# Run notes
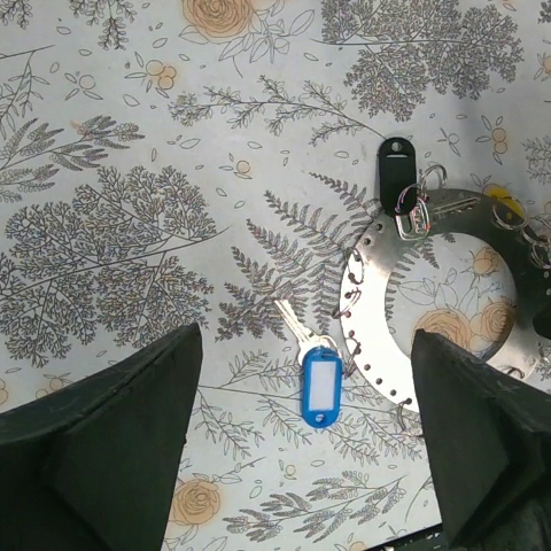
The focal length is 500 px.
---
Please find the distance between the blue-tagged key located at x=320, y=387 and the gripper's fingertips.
About 14.4 cm straight-line.
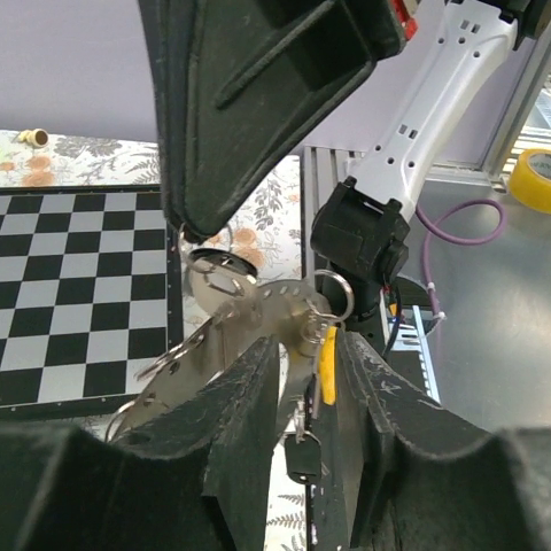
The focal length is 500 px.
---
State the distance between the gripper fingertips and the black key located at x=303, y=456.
The gap is 31.1 cm.
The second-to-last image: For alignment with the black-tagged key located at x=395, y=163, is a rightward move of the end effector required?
yes
